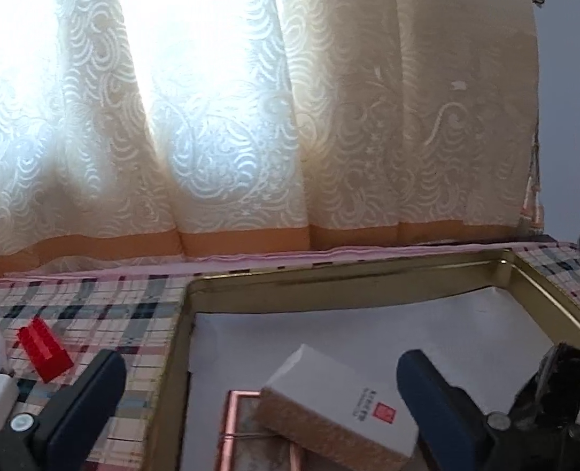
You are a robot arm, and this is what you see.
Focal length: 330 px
camera to the gold-rimmed tray at (184, 322) distance pls
Use millimetres. A rough figure will do. Leave out the unit.
Answer: 202
Is the red block at (44, 349) more in the foreground than the copper-framed box at (259, 466)?
Answer: nope
What is the depth value of the red stamp at (384, 412)? Use millimetres. A rough figure will do. Leave out the unit.
Answer: 134
What's the camera's distance to point (349, 183)? Use millimetres. A rough figure will do. Leave out the unit.
Answer: 339
Under 700 millimeters from the camera, point (292, 190)?
Answer: yep
how much behind point (16, 401) is point (335, 208)
Use millimetres. A rough figure will do. Leave out the unit.
Answer: 196
Which one is more distant from the lens: point (493, 445) or point (351, 134)?
Answer: point (351, 134)
Quick check: how far is the copper-framed box at (259, 466) from the gold-rimmed tray at (184, 322)? Use millimetres. A rough figure will do. Leave out the unit.
Answer: 109
